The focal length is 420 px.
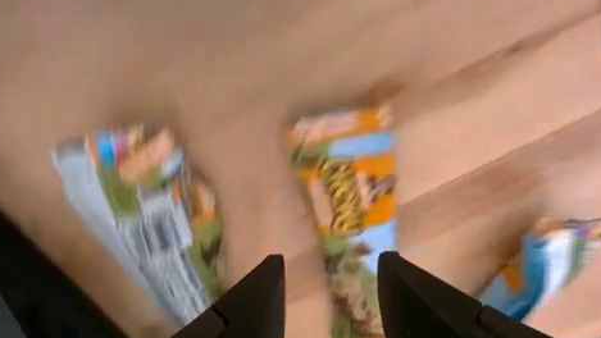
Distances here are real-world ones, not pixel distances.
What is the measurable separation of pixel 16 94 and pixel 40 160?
0.027 meters

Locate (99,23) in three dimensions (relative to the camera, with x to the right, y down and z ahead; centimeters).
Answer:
(-7.0, -5.0, 14.5)

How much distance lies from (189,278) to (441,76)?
0.136 m

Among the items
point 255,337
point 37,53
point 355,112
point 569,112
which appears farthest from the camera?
point 569,112

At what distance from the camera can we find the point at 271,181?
0.183 m

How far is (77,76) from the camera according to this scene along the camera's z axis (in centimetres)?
15.0

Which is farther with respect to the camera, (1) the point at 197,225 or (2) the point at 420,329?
(1) the point at 197,225

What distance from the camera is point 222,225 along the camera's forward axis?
0.188 metres

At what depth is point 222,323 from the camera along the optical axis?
2.63 inches

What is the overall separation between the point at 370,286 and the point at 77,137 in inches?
5.81

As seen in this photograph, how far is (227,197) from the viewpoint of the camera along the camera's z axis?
7.20 inches

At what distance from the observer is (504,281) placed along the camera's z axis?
0.220 meters

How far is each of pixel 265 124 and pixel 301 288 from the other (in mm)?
92

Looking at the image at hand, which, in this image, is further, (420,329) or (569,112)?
(569,112)

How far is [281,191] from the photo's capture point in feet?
0.608

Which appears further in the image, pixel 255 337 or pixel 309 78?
pixel 309 78

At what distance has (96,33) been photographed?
14.6cm

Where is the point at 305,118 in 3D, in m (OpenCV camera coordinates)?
(0.002, -0.021, 0.174)

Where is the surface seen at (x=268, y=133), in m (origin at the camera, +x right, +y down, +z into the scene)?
(-0.013, -0.014, 0.174)

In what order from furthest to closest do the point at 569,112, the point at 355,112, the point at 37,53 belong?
the point at 569,112 → the point at 355,112 → the point at 37,53

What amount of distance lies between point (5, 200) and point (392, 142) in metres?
0.162

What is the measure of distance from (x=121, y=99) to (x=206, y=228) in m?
0.064

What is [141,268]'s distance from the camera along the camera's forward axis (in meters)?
0.166
